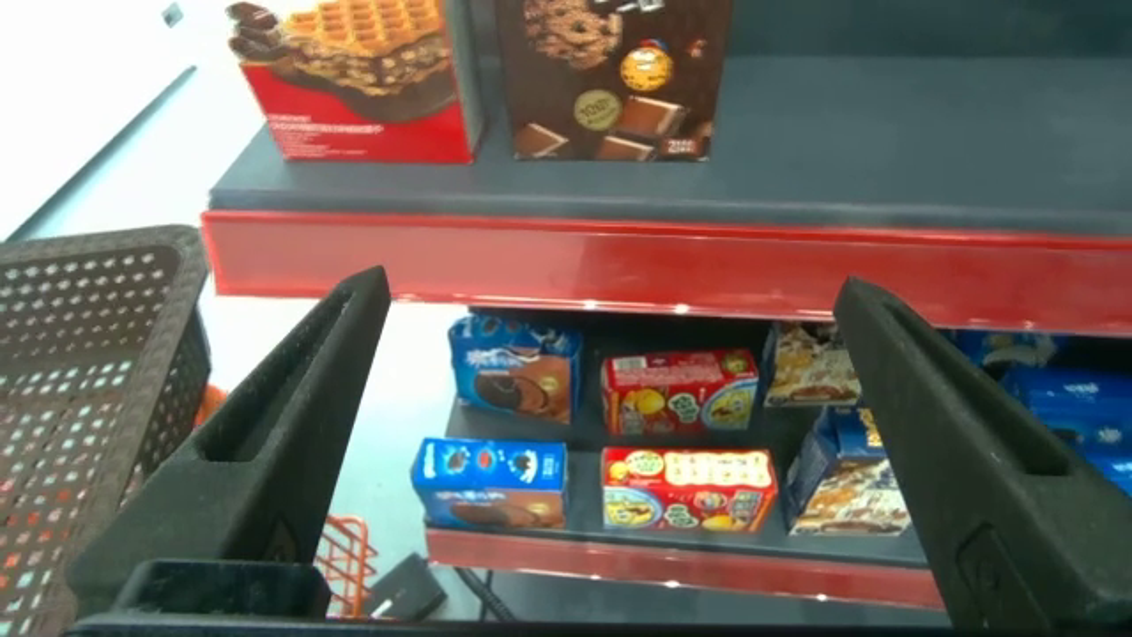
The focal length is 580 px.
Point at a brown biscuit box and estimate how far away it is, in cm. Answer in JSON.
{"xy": [611, 61], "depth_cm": 23.3}
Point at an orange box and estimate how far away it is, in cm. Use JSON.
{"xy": [669, 487], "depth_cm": 50.7}
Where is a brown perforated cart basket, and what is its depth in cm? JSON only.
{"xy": [103, 345], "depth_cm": 37.4}
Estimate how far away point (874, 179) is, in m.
0.245
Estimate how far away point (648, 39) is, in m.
0.225
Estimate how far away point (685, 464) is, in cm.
51.7
